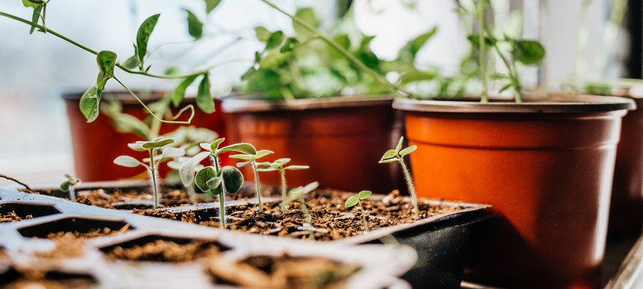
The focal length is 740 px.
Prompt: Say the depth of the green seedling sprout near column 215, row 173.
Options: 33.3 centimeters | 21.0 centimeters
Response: 33.3 centimeters

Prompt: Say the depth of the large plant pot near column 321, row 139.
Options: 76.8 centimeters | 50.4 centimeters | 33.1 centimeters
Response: 50.4 centimeters

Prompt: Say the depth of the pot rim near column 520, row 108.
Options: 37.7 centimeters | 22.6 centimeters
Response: 37.7 centimeters

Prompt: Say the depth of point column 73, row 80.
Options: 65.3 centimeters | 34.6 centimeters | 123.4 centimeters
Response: 65.3 centimeters

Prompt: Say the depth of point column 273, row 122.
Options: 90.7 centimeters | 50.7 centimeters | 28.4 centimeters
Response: 50.7 centimeters

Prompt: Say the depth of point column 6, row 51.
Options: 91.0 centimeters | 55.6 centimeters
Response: 55.6 centimeters

